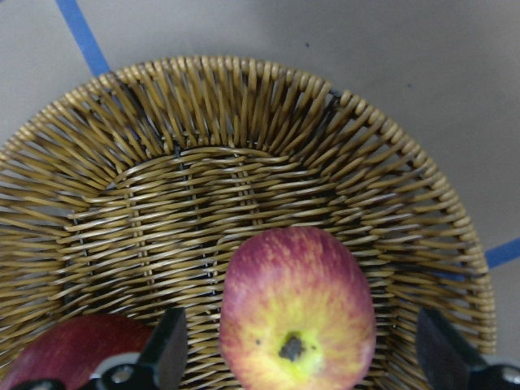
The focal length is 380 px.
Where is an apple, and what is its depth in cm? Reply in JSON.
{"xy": [298, 316], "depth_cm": 13.2}
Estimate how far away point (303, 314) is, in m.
0.132
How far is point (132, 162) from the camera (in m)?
0.188
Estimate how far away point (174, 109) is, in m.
0.170
